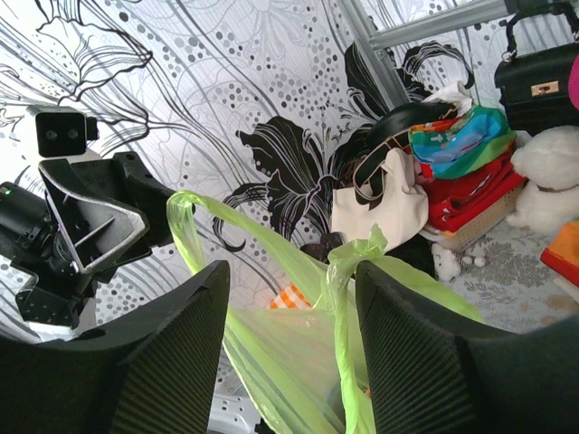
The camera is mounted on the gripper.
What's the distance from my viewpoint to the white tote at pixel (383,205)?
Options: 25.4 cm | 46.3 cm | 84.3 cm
84.3 cm
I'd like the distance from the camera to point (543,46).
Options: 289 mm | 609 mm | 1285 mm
609 mm
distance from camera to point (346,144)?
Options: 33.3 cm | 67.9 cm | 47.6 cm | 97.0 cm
97.0 cm
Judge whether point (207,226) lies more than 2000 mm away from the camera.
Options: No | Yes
No
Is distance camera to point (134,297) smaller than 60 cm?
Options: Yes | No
No
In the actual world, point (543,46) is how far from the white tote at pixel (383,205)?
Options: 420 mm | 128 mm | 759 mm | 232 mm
420 mm
